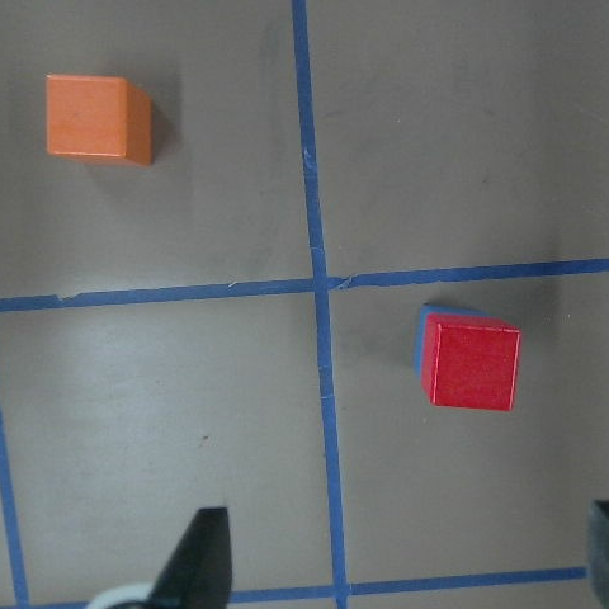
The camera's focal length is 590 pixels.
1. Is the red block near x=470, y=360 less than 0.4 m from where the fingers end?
yep
